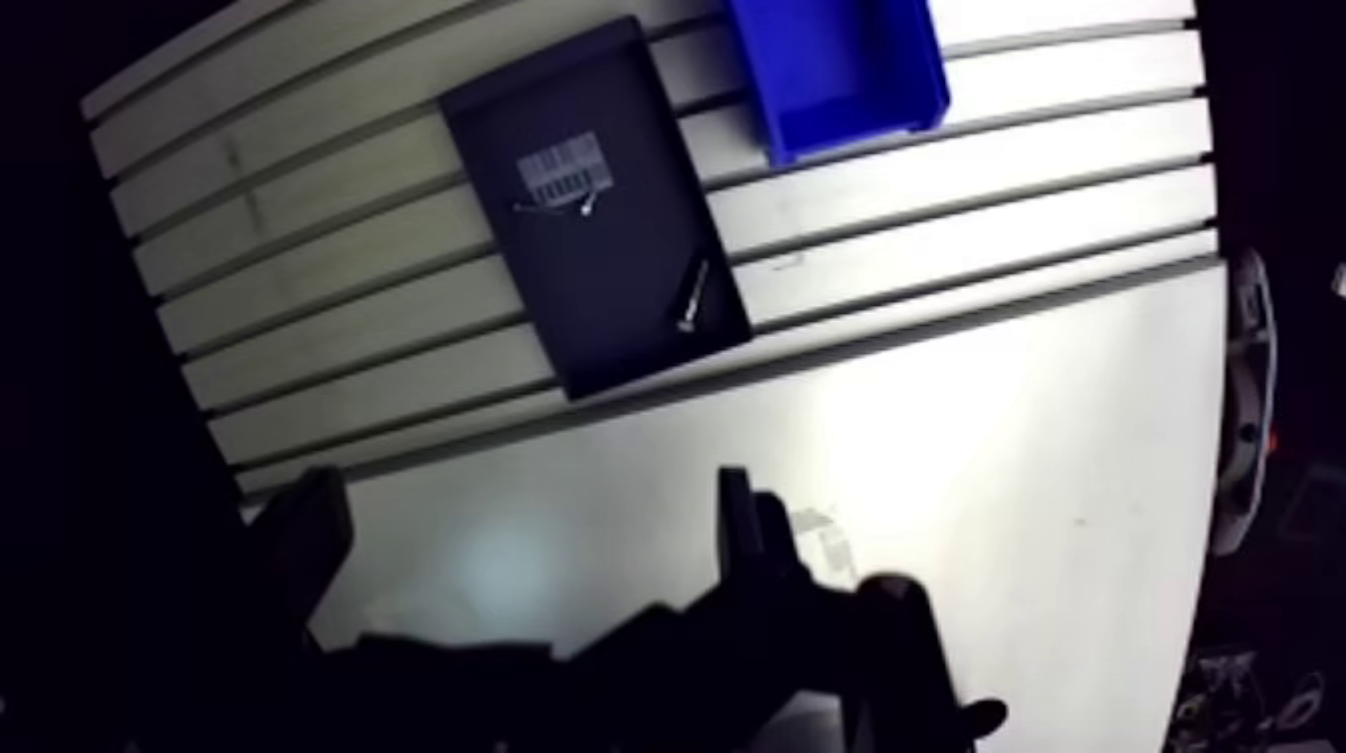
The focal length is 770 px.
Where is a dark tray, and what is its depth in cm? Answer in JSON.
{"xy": [563, 125], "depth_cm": 44.1}
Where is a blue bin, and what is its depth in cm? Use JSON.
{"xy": [844, 59], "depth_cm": 42.5}
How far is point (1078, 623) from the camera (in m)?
0.591
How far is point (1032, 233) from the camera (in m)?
0.468
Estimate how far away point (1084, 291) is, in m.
0.479
